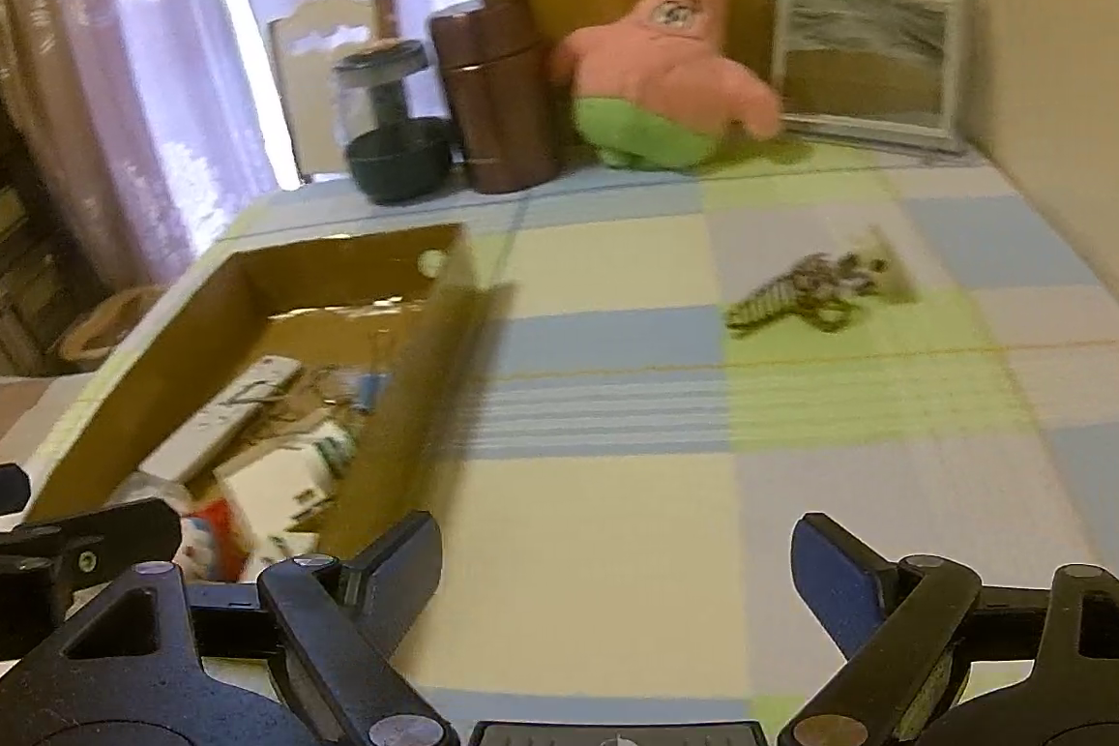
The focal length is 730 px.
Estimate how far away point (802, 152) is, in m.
0.682
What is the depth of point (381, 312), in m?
0.552
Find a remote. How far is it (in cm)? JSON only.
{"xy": [219, 422], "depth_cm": 43.1}
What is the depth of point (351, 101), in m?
0.698
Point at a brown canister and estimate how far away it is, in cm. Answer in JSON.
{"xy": [486, 42], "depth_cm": 64.1}
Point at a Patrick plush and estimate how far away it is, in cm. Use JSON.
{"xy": [659, 99], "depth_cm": 62.7}
